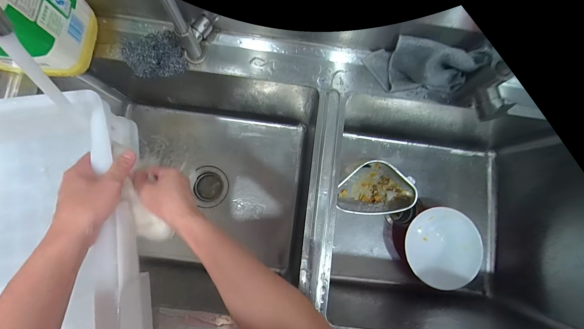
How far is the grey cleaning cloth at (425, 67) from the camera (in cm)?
44.0
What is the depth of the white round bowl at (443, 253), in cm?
65.6
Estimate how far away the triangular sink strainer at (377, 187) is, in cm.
65.5
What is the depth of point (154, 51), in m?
0.43
